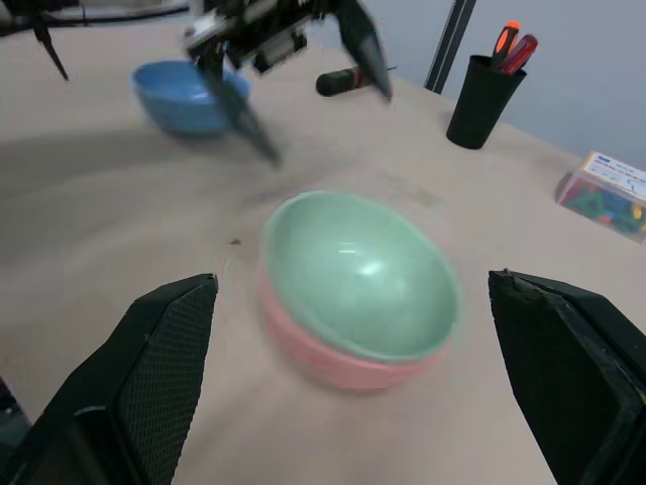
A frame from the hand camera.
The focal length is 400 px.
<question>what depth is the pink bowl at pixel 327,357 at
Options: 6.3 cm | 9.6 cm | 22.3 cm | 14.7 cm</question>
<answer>22.3 cm</answer>
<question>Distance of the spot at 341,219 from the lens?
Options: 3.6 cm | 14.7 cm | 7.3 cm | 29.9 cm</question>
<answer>29.9 cm</answer>
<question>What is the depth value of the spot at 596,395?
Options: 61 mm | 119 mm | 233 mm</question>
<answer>61 mm</answer>
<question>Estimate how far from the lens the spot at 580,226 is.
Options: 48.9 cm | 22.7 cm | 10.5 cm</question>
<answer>48.9 cm</answer>
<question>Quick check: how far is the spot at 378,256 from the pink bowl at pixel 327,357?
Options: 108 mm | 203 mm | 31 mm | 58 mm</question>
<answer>108 mm</answer>
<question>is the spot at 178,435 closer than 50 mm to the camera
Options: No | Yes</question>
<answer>No</answer>
